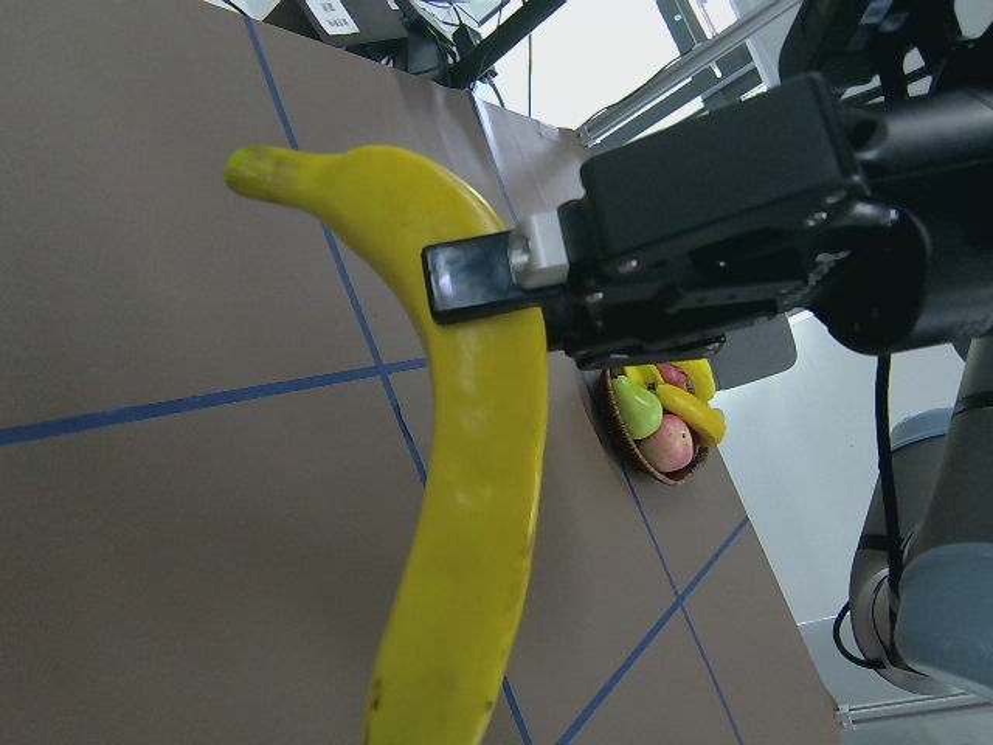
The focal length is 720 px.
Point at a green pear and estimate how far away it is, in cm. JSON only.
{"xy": [640, 407], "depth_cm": 98.3}
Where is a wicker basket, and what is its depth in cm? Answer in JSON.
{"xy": [605, 399], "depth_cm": 100.9}
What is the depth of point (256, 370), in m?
0.585
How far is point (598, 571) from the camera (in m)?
0.866
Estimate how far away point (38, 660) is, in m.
0.391
